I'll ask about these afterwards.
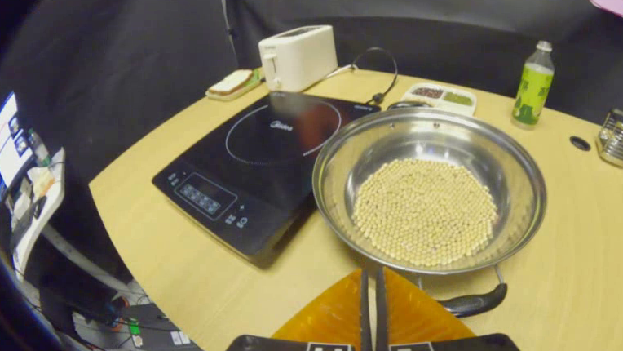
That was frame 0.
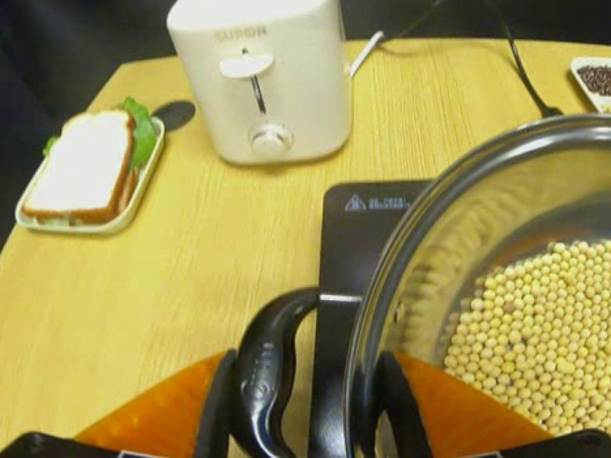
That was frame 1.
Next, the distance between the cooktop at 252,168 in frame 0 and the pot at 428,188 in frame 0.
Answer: The cooktop at 252,168 in frame 0 and the pot at 428,188 in frame 0 sit about 24.5 centimetres from each other.
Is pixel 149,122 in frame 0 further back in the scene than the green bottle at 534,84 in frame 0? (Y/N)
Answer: Y
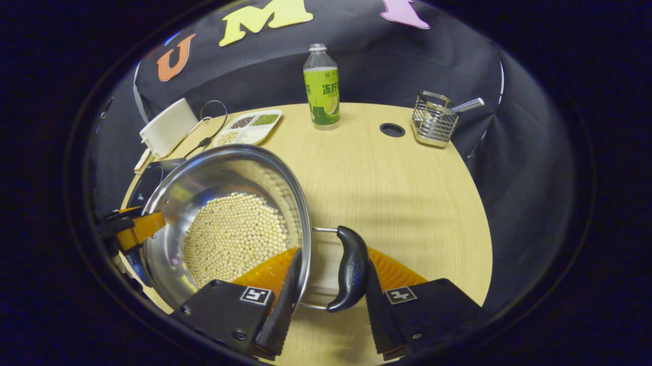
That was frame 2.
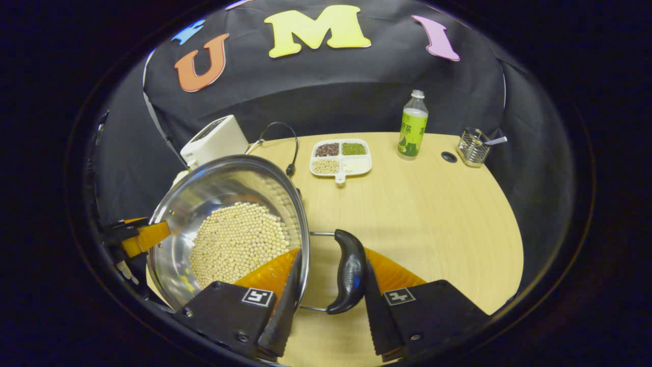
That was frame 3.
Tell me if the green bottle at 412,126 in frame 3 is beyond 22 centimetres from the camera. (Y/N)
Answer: Y
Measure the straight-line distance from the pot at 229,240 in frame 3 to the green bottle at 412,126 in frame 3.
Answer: As the crow flies, the pot at 229,240 in frame 3 to the green bottle at 412,126 in frame 3 is 44.7 centimetres.
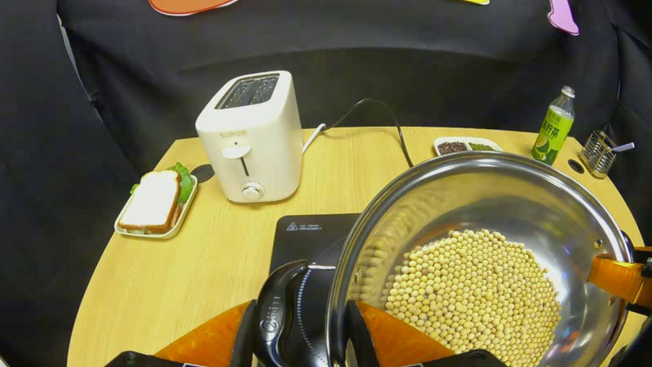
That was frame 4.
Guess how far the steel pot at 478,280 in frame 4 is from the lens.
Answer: From the lens, the steel pot at 478,280 in frame 4 is about 17.8 centimetres away.
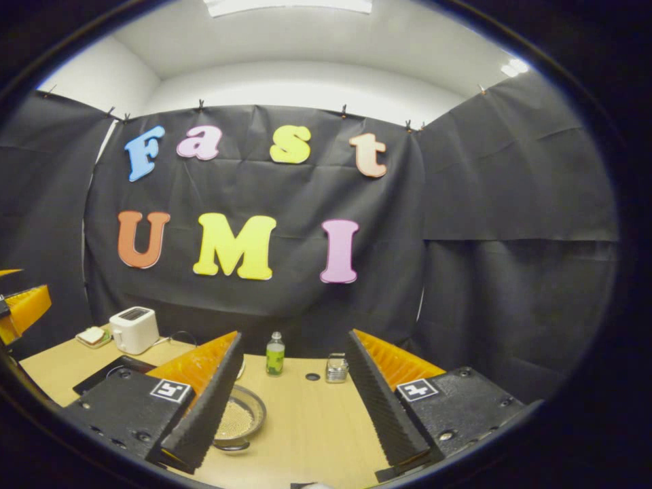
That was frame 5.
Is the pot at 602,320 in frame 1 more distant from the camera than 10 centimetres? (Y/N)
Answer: Y
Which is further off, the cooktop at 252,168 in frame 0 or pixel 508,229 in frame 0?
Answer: When the cooktop at 252,168 in frame 0 and pixel 508,229 in frame 0 are compared by camera distance, the farther is the cooktop at 252,168 in frame 0.
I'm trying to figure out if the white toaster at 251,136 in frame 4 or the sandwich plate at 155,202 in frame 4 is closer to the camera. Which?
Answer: Comparing how far the white toaster at 251,136 in frame 4 and the sandwich plate at 155,202 in frame 4 are from the camera, the nearer is the white toaster.
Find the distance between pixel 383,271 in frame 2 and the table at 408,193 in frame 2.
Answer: From pixel 383,271 in frame 2 to the table at 408,193 in frame 2 it is 16.1 centimetres.
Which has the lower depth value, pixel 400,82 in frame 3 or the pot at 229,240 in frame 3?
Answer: Of pixel 400,82 in frame 3 and the pot at 229,240 in frame 3, the camera is closer to the pot at 229,240 in frame 3.
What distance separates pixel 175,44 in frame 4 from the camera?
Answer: Pixel 175,44 in frame 4 is at a depth of 43.7 centimetres.
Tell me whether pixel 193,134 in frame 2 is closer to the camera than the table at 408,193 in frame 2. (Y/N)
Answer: N
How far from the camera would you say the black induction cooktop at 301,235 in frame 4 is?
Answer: Measured from the camera, the black induction cooktop at 301,235 in frame 4 is 29.6 centimetres away.
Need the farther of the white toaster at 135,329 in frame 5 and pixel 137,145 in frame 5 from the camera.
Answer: Of the white toaster at 135,329 in frame 5 and pixel 137,145 in frame 5, the more distant from the viewpoint is pixel 137,145 in frame 5.
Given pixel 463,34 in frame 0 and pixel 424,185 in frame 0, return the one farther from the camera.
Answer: Between pixel 424,185 in frame 0 and pixel 463,34 in frame 0, the one that lies farther from the camera is pixel 463,34 in frame 0.
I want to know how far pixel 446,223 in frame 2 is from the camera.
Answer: Pixel 446,223 in frame 2 sits 18.3 centimetres from the camera.
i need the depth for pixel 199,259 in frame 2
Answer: Pixel 199,259 in frame 2 has a depth from the camera of 15.9 centimetres.
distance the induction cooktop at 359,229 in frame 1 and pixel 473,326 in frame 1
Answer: The segment joining the induction cooktop at 359,229 in frame 1 and pixel 473,326 in frame 1 has a length of 9.6 centimetres.
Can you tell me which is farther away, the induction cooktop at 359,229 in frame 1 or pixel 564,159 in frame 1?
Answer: As for the induction cooktop at 359,229 in frame 1 and pixel 564,159 in frame 1, the farther away is the induction cooktop at 359,229 in frame 1.
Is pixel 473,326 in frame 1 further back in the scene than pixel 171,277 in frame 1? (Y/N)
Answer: N
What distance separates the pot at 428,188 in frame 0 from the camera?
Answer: The pot at 428,188 in frame 0 sits 32.8 centimetres from the camera.
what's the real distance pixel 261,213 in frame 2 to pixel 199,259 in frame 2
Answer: The segment joining pixel 261,213 in frame 2 and pixel 199,259 in frame 2 has a length of 13.4 centimetres.
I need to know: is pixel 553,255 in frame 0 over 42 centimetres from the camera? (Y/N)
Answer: N
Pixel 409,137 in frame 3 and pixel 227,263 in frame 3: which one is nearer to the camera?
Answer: For pixel 409,137 in frame 3 versus pixel 227,263 in frame 3, closer to the camera is pixel 227,263 in frame 3.
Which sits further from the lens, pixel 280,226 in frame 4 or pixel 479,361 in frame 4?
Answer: Out of pixel 479,361 in frame 4 and pixel 280,226 in frame 4, the one further from the camera is pixel 280,226 in frame 4.
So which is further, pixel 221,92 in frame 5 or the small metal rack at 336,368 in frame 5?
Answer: Comparing pixel 221,92 in frame 5 with the small metal rack at 336,368 in frame 5, the object at greater depth is pixel 221,92 in frame 5.
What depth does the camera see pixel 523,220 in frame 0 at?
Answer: The depth of pixel 523,220 in frame 0 is 21.5 centimetres.
